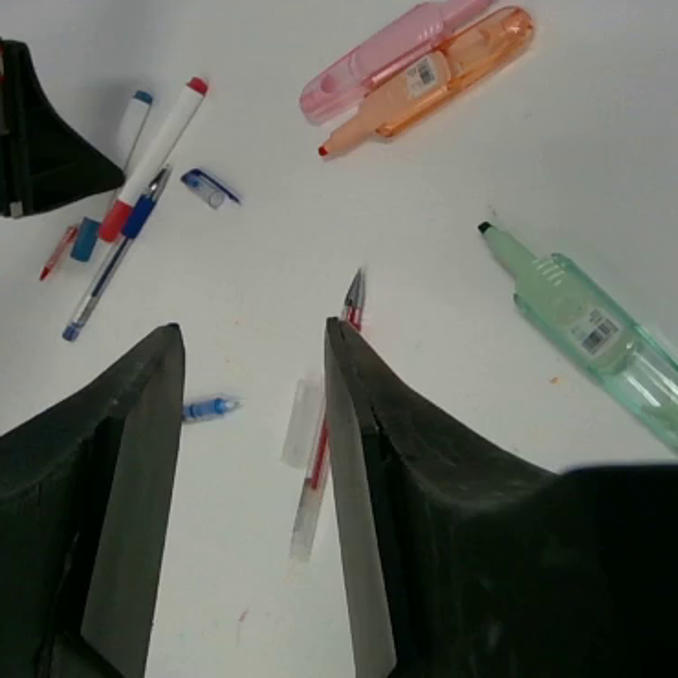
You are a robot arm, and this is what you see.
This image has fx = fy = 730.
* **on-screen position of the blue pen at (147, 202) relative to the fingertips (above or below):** above
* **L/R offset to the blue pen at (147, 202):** 3.0 inches to the left
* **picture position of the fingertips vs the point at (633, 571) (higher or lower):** higher
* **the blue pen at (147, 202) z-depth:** 17.9 inches
